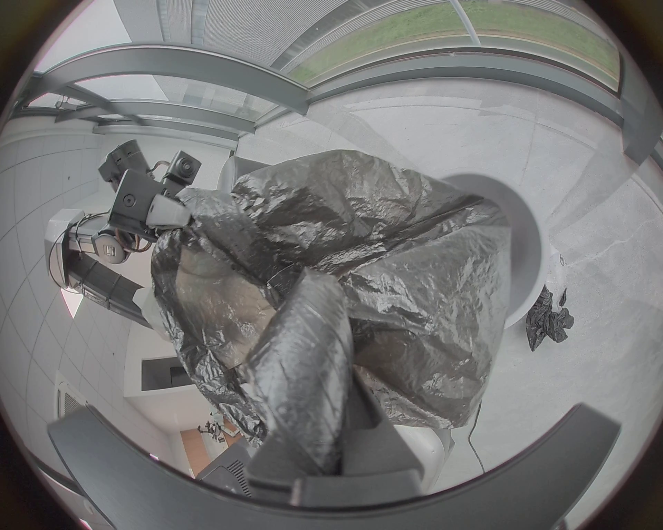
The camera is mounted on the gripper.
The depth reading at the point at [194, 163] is 142 mm.
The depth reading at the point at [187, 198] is 96 mm.
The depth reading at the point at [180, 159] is 129 mm.
